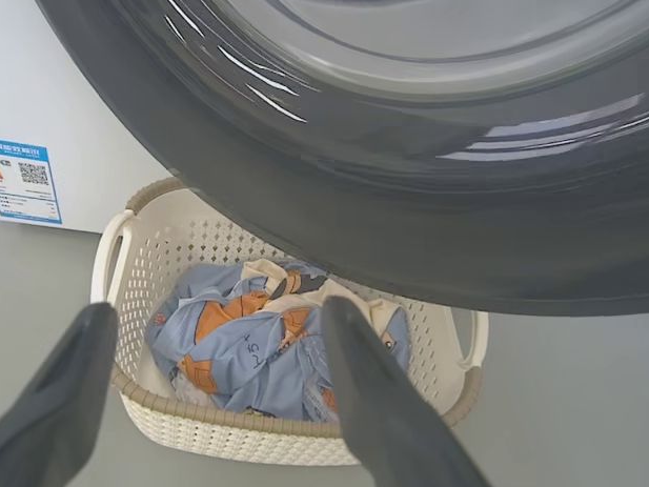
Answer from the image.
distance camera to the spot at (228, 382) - 41.6 cm
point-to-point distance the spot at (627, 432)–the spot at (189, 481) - 42.4 cm
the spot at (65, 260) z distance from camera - 50.7 cm
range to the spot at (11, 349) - 43.7 cm
